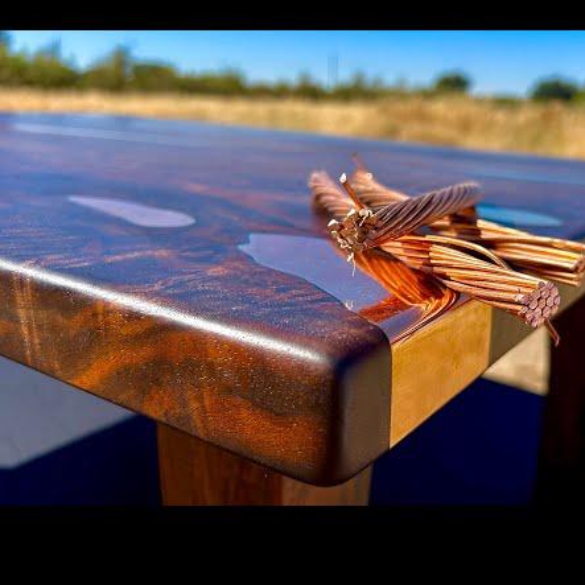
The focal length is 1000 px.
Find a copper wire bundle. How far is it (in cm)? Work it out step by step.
Pixel: (454, 262)
Edges: (309, 185), (555, 312)
Size in the image = √((555 - 309)² + (312 - 185)²) = 277 px
Physical size ≈ 13.2 cm
Depth = focal length · physical size / size in the image = 1000 · 13.2 / 277 = 47.7 cm
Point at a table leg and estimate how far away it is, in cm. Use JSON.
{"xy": [579, 402], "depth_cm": 101.4}
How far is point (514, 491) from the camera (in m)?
0.971
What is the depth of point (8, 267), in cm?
48.1
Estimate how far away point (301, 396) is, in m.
0.402
